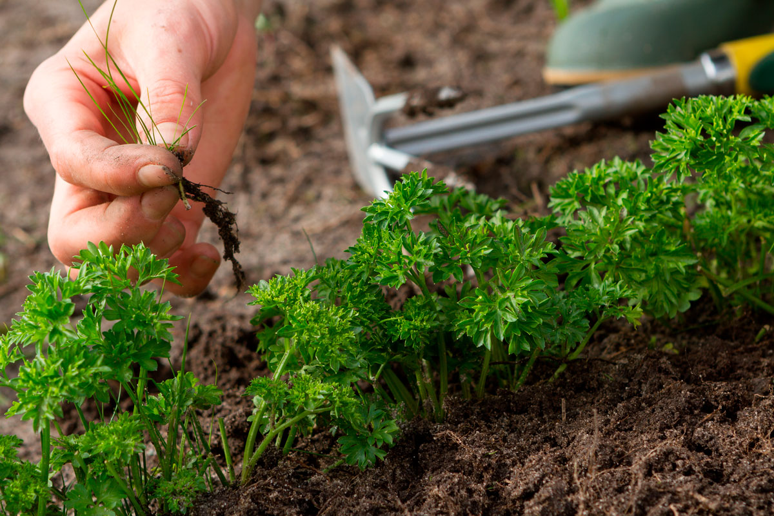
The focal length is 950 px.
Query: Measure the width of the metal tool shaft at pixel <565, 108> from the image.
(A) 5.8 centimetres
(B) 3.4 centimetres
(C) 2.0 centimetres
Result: C
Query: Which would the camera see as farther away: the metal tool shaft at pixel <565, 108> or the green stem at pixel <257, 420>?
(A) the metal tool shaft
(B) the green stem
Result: A
